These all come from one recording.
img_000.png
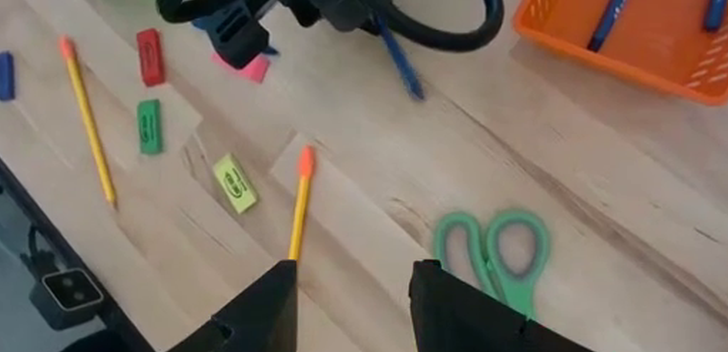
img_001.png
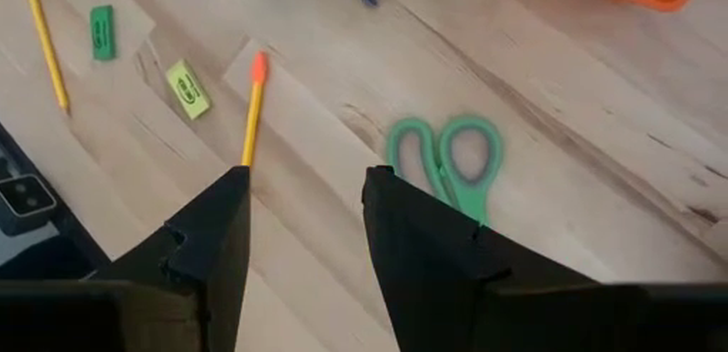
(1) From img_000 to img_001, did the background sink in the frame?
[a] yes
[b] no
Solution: [b] no
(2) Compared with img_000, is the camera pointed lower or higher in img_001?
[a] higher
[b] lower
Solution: [b] lower
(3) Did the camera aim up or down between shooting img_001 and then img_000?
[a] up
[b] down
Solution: [a] up
